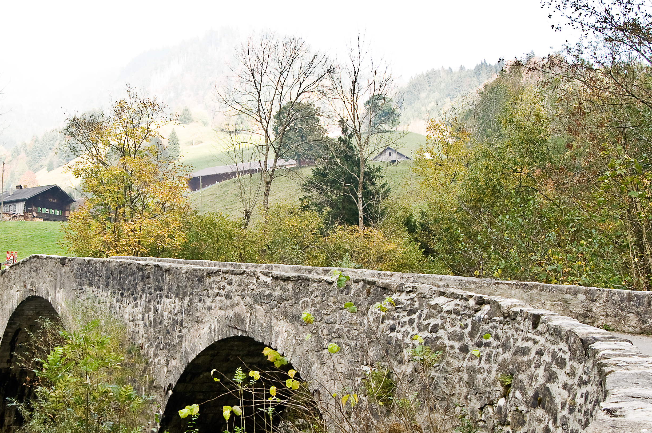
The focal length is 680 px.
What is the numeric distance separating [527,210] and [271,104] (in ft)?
51.1

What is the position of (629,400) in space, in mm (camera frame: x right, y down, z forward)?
(1542, 951, 3629)

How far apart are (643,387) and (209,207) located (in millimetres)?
56131

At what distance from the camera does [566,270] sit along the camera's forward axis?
15642 mm

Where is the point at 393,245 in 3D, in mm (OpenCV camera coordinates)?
(2367, 1102, 25095)

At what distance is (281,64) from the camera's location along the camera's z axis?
109ft

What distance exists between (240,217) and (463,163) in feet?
36.4

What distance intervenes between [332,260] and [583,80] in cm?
1084

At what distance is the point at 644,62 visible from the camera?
18.2 meters

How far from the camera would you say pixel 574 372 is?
433cm

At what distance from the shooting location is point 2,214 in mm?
60449

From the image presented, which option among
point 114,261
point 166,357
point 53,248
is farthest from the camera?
point 53,248

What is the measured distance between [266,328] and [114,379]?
4660mm

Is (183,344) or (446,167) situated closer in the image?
(183,344)

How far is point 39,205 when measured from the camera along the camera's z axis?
61.4 metres

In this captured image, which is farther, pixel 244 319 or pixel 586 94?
pixel 586 94

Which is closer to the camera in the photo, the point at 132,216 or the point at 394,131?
the point at 132,216

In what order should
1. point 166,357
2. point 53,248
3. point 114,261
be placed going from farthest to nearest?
point 53,248, point 114,261, point 166,357

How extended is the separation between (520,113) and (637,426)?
2955cm

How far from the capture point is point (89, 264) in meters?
14.6

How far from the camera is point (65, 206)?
212 ft

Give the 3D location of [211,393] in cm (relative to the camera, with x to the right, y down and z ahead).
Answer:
(-205, 316, 1176)

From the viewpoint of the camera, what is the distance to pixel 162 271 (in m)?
11.9
